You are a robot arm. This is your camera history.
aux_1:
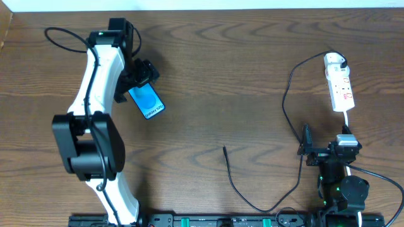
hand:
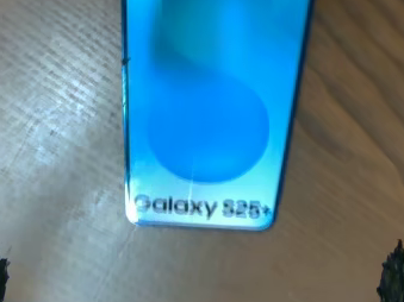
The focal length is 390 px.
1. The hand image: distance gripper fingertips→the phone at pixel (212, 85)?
The distance from the fingertips to the phone at pixel (212, 85) is 8.9 centimeters.
